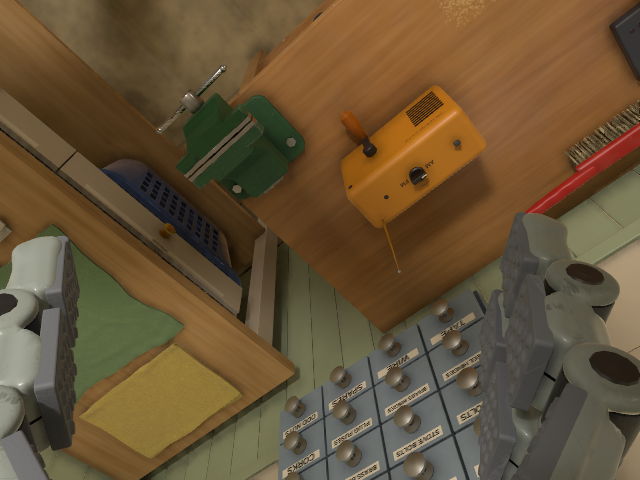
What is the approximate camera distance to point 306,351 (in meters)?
1.325

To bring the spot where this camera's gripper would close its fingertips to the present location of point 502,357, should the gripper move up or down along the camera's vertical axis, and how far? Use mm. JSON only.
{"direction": "down", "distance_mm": 22}

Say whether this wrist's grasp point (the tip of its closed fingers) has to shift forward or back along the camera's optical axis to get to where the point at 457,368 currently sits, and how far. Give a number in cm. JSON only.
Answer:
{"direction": "forward", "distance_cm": 57.8}

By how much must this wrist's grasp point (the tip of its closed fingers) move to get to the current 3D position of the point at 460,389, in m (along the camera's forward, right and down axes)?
(0.551, 0.200, 0.196)

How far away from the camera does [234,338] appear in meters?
1.143

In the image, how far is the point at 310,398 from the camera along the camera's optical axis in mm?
908

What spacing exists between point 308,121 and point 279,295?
0.854 m

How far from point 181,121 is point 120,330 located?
0.885 m

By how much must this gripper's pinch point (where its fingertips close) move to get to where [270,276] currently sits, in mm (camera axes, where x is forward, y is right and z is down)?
(1400, -142, 102)

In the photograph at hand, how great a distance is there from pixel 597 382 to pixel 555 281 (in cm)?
3.1

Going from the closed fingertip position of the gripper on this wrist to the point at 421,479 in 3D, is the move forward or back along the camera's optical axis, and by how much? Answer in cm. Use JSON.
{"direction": "forward", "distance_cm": 49.6}

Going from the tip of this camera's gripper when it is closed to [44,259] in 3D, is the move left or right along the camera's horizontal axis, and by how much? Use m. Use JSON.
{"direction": "left", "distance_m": 0.059}

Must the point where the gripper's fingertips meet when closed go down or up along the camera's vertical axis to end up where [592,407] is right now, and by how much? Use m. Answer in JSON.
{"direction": "down", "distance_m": 0.017}

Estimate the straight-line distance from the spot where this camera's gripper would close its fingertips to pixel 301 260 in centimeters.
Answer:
156.8

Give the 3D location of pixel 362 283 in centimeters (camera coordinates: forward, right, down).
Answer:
(108.2, 9.0, 9.3)

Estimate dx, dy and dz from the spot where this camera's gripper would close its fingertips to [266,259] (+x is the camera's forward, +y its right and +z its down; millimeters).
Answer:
(1452, -160, 52)

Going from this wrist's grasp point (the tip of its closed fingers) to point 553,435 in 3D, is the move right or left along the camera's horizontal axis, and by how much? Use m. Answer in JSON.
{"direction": "right", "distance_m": 0.042}

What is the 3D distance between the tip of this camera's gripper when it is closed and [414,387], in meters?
0.663

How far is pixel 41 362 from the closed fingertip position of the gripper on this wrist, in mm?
68

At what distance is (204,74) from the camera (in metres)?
1.679
